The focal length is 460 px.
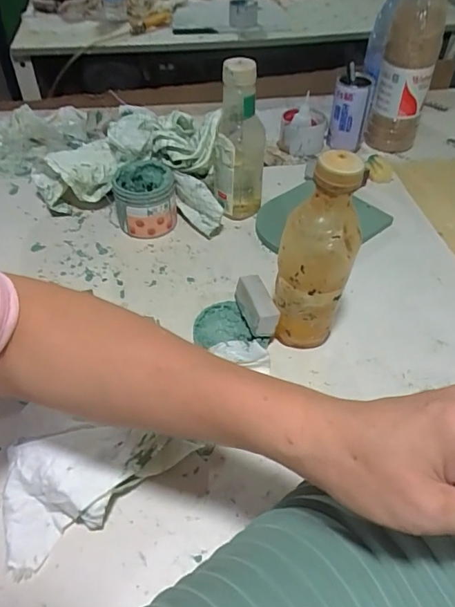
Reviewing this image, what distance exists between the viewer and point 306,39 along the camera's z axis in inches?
47.42

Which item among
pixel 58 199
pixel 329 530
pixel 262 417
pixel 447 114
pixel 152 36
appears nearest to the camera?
pixel 262 417

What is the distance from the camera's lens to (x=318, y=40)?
122.5cm

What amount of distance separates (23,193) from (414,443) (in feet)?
2.219

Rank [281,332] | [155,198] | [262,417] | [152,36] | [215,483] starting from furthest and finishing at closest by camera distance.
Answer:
[152,36], [155,198], [281,332], [215,483], [262,417]

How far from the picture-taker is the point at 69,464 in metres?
0.371

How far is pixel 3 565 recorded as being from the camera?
13.92 inches

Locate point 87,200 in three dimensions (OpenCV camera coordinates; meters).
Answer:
(-0.203, -0.150, 0.668)

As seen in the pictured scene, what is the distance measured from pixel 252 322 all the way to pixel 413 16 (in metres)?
0.576

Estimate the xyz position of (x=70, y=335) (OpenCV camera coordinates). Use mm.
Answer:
(-95, 20, 281)

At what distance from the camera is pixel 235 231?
2.163ft

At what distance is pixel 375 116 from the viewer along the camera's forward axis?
821mm

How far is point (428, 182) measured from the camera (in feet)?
2.390

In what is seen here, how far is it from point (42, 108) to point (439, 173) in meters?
0.793

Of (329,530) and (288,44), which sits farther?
(288,44)

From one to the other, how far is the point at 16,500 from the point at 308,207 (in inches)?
13.63

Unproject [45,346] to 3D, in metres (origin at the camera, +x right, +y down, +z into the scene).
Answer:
(-0.111, 0.026, 0.282)

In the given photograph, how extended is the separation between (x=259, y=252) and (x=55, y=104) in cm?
63.3

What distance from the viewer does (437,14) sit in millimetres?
741

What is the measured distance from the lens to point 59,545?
1.198 ft

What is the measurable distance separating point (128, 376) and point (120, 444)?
0.150 m

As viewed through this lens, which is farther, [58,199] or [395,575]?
[58,199]

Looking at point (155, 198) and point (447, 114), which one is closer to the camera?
point (155, 198)
